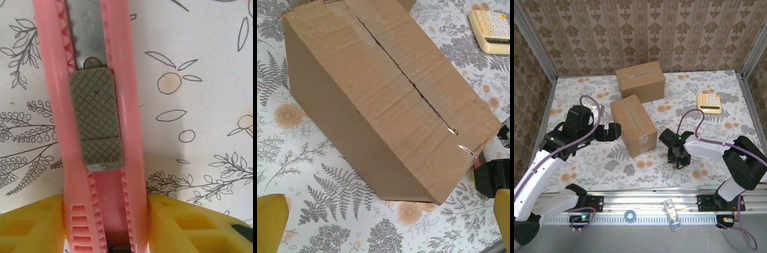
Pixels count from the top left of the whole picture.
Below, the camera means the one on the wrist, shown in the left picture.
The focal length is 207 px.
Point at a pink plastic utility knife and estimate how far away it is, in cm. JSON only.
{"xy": [101, 132], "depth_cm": 6.6}
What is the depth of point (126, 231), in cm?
8.8
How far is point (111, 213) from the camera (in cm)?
8.5
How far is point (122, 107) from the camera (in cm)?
6.4
